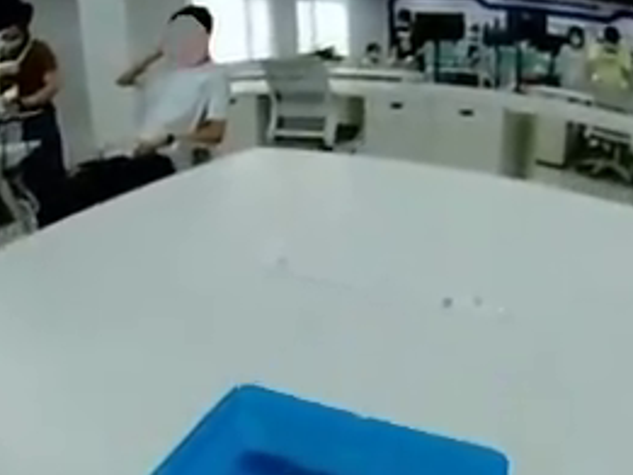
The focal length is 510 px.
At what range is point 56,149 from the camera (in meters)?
2.334

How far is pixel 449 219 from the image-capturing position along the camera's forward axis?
0.726 m

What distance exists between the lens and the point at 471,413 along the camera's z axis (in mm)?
345

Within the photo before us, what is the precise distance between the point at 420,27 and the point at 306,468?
534.0 cm

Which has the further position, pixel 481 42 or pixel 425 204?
pixel 481 42

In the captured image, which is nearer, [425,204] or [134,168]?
[425,204]

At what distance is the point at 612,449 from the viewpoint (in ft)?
0.975

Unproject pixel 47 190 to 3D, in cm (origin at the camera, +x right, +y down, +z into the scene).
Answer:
(-124.2, -26.9, 216.5)

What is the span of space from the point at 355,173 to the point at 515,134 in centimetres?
196.8

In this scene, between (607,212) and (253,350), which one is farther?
(607,212)

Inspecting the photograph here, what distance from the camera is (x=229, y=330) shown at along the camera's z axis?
0.459 meters

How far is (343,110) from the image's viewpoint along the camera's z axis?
293.0 cm

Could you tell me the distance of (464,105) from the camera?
242.9 centimetres

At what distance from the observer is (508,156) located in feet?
8.374

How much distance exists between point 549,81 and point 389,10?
2162mm

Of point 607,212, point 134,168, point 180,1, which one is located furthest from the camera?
point 180,1

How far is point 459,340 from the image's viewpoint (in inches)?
17.12

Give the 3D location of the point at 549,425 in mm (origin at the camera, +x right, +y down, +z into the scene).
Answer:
(171, 129, 327)

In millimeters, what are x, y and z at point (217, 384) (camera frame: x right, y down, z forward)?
(-79, 114, 386)

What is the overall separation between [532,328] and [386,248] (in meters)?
0.224

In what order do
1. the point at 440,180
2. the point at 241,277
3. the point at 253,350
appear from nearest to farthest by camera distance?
the point at 253,350, the point at 241,277, the point at 440,180

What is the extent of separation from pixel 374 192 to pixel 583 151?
3996 mm

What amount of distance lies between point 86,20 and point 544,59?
13.552ft
